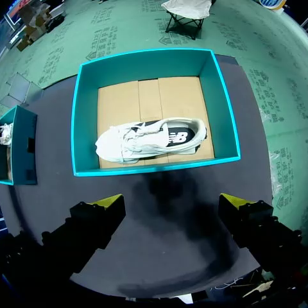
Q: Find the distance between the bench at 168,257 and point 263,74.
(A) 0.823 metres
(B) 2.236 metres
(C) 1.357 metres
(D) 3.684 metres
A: B
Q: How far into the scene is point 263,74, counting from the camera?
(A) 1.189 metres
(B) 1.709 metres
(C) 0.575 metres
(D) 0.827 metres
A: A
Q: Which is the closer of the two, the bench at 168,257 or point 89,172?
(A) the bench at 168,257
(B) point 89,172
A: B
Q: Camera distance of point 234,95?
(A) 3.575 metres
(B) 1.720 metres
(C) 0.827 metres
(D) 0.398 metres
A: D
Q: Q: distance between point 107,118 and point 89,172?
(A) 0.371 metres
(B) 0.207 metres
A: B
